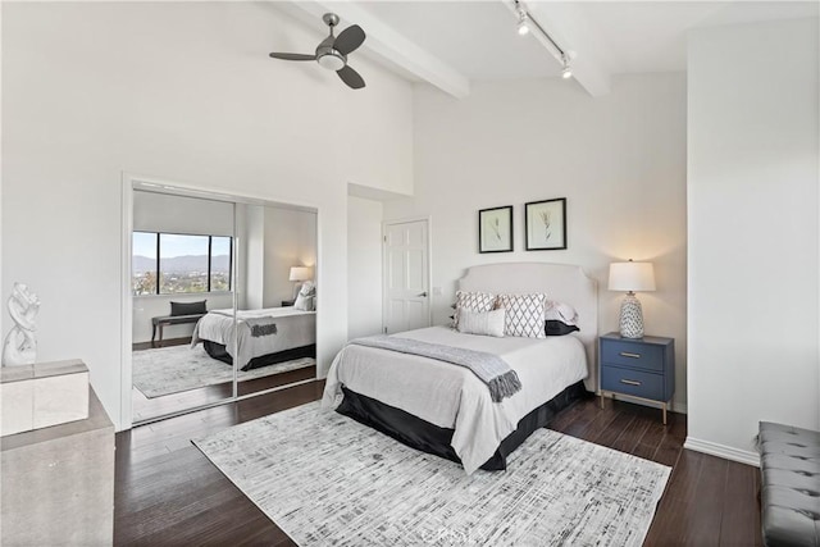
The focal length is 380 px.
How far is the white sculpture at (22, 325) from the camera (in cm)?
177.7
